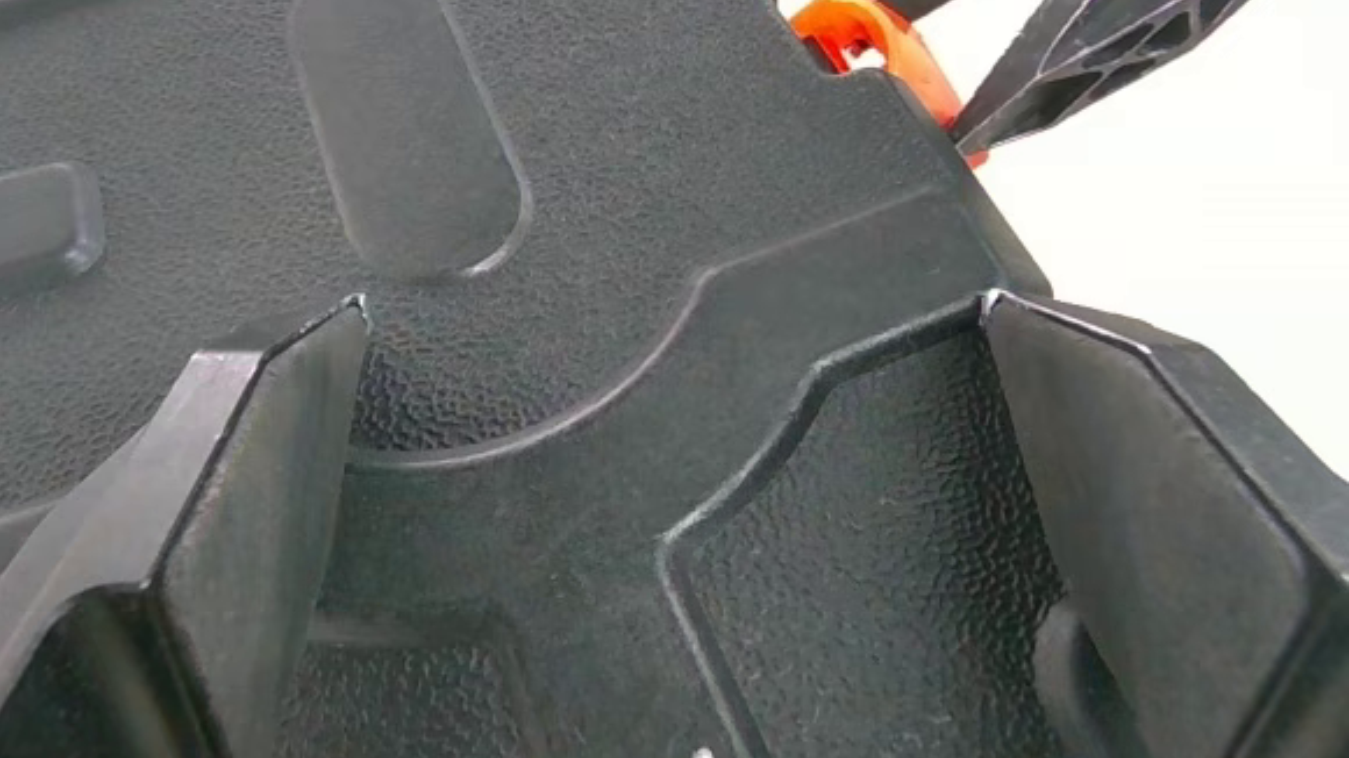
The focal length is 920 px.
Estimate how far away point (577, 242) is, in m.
0.117
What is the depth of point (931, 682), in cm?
8.8
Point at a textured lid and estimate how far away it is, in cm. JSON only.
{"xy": [422, 68], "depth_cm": 13.3}
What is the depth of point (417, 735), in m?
0.086
